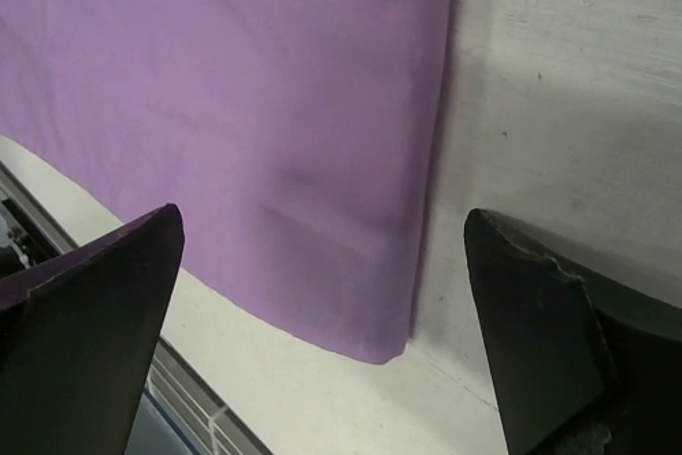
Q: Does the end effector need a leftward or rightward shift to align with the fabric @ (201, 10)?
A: left
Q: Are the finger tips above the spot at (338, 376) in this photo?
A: yes
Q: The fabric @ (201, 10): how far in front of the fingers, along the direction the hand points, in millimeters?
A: 71 millimeters
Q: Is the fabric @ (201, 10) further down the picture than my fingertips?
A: no
